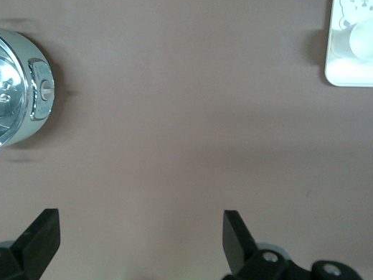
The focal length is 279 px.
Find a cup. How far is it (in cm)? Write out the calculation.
Pixel: (366, 39)
Endpoints: (367, 20), (367, 60)
Size in pixels = 60 - 20 = 40 px
Actual size ≈ 7.2 cm
Depth = focal length × actual size / size in pixels = 279 × 7.2 / 40 = 50.2 cm
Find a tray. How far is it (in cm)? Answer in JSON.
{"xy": [343, 74], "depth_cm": 58.9}
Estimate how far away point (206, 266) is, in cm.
68.1
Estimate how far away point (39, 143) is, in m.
0.649
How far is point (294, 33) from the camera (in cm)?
59.1
